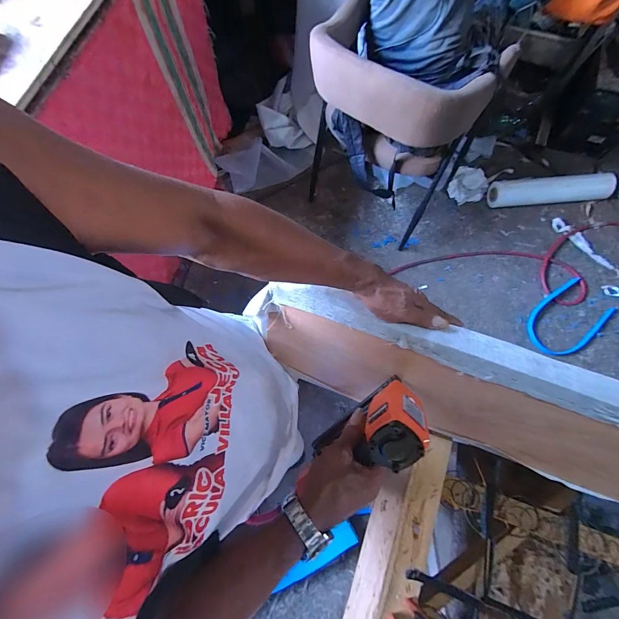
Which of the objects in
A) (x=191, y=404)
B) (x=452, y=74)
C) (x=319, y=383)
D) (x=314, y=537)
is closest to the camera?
(x=191, y=404)

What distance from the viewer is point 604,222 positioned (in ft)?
4.384

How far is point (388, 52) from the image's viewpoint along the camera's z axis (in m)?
0.947

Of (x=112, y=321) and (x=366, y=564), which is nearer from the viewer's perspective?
(x=112, y=321)

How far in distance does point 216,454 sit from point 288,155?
1457 millimetres

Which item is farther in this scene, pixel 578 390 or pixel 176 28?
pixel 176 28

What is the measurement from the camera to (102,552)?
18.7 centimetres

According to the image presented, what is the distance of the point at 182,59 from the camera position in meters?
1.115

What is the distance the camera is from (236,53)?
135.0 centimetres

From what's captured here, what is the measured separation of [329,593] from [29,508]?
4.099 feet

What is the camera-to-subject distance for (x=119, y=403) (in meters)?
0.195

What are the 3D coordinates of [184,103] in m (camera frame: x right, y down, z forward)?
(-0.452, -0.749, 1.189)

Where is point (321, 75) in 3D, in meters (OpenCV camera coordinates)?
(0.034, -0.647, 0.894)

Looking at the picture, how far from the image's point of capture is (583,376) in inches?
16.07

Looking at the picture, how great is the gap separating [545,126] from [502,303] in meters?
0.808

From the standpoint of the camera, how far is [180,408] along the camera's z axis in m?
0.256

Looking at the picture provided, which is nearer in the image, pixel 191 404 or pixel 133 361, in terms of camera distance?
pixel 133 361

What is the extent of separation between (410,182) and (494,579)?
137.8 centimetres

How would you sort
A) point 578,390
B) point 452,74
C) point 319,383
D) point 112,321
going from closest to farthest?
point 112,321 < point 578,390 < point 319,383 < point 452,74

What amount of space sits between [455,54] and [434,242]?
0.664 m

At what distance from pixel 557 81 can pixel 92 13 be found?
5.755 ft

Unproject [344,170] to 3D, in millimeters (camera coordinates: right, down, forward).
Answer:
(162, -628, 1450)

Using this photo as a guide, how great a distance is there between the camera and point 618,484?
0.476 metres
